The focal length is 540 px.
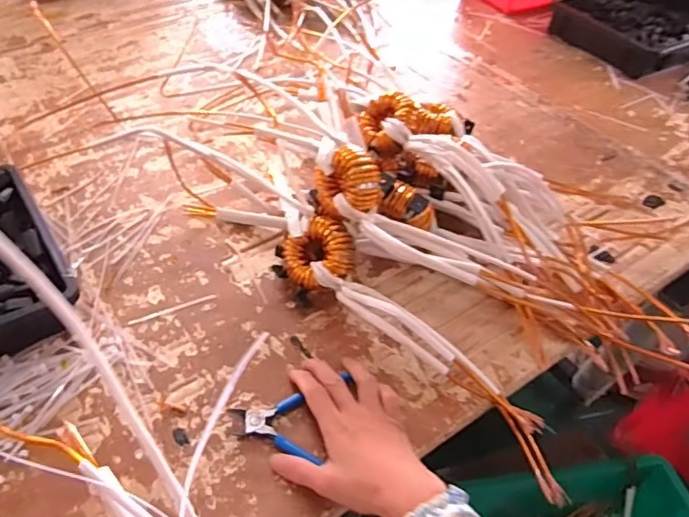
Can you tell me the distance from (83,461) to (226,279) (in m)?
0.32

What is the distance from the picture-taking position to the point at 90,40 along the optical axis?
0.93 metres

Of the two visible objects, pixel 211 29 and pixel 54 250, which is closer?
pixel 54 250

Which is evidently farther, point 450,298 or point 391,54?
point 391,54

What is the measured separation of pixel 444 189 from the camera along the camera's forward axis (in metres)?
0.67

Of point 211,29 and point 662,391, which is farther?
point 662,391

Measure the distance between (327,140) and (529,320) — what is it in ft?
0.96

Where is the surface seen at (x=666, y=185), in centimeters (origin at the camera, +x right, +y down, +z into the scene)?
(45.1, -10.2, 83.9)

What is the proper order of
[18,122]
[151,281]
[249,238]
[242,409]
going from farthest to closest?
1. [18,122]
2. [249,238]
3. [151,281]
4. [242,409]

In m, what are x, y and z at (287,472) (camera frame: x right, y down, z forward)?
(-0.051, 0.184, 0.457)

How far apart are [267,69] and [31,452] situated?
0.72m

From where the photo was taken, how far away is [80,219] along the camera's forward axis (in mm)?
636

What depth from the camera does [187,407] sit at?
0.50m

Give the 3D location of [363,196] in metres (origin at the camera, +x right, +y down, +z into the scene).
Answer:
(0.017, -0.064, 0.577)

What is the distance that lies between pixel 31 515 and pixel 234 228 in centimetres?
37.7

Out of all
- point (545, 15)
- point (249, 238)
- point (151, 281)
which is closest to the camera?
point (151, 281)

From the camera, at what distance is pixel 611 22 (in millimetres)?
1171

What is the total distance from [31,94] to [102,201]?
294 millimetres

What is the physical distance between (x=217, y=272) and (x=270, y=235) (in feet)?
0.29

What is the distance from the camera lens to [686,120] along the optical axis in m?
0.97

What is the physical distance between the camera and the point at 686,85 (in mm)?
1051

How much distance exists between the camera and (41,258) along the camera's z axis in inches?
20.13

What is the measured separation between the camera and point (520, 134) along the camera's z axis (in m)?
0.89
